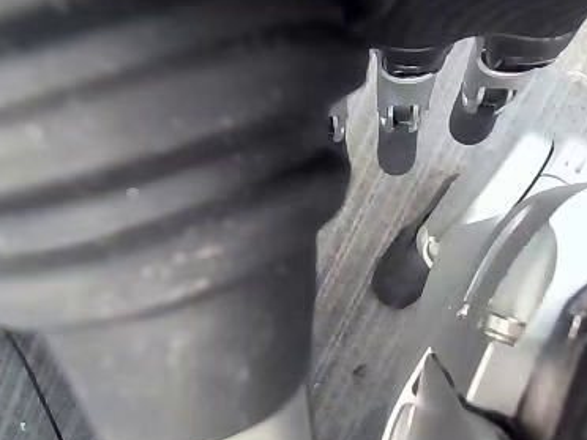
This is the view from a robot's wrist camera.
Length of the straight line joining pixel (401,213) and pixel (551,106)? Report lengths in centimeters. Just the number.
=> 22.7
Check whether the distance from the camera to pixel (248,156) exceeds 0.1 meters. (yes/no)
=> No
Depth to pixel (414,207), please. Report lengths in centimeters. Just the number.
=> 64.9
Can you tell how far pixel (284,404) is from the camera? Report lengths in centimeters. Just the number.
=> 7.2
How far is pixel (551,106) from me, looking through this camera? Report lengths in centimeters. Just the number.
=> 60.6
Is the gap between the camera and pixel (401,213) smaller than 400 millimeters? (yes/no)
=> No
